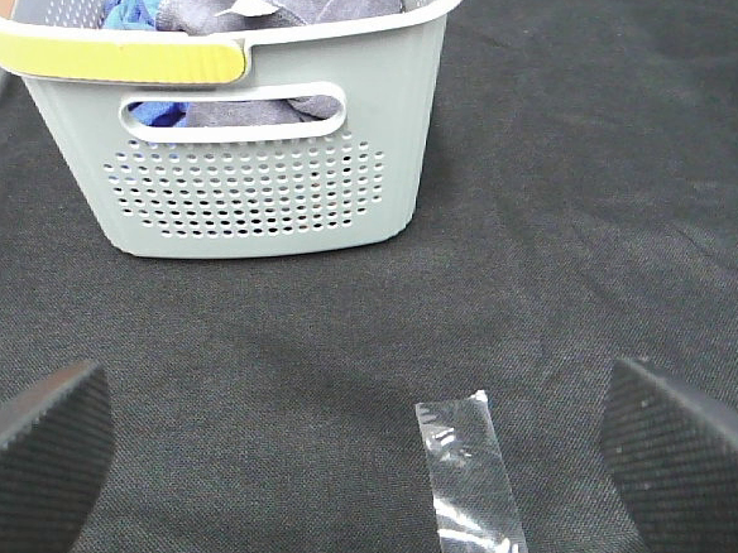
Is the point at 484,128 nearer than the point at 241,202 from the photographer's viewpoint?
No

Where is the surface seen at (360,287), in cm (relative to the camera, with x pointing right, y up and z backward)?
(-0.6, -0.8, -44.5)

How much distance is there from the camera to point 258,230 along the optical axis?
0.431 metres

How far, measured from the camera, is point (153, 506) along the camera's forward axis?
13.96 inches

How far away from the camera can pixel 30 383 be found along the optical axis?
1.306 feet

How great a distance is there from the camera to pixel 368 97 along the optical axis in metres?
0.342

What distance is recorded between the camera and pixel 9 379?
0.399 meters

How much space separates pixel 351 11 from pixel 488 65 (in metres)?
0.201

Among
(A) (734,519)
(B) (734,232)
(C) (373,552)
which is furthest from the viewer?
(B) (734,232)

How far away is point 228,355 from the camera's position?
411mm

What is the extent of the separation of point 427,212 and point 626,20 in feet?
1.162

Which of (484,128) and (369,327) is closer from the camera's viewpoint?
(369,327)

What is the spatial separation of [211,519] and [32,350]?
0.170 meters

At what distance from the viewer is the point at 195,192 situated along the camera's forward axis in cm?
39.0

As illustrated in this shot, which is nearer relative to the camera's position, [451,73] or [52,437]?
[52,437]

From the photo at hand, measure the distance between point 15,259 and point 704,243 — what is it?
508 millimetres

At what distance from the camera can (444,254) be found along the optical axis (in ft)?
1.520

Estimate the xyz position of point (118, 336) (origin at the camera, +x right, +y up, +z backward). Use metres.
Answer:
(-0.167, -0.040, -0.419)

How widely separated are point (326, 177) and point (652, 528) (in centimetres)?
31.1

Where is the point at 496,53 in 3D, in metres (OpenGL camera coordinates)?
(0.127, 0.223, -0.616)

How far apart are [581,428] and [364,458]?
5.21 inches

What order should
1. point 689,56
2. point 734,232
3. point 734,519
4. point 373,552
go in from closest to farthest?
point 734,519 → point 373,552 → point 734,232 → point 689,56

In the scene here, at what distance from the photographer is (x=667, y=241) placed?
47.3 cm
